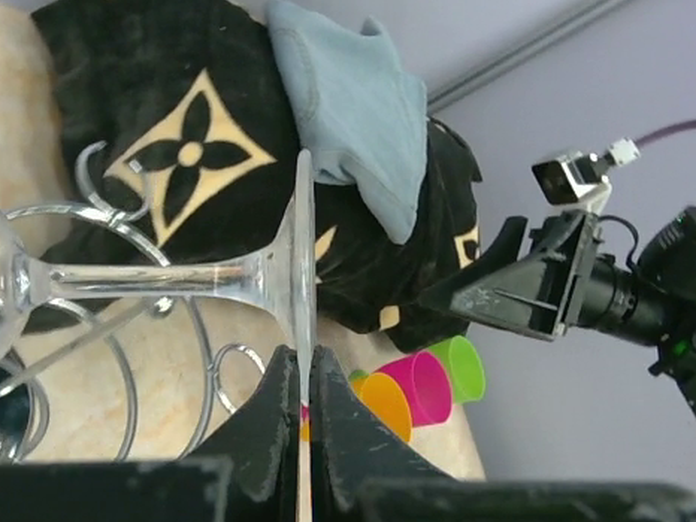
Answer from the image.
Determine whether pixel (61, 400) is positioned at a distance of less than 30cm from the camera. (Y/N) N.
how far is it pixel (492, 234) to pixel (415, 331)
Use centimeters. 31.4cm.
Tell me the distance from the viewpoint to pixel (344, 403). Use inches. 4.1in.
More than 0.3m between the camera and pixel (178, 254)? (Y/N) Y.
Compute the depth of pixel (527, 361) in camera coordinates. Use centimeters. 104.9cm.
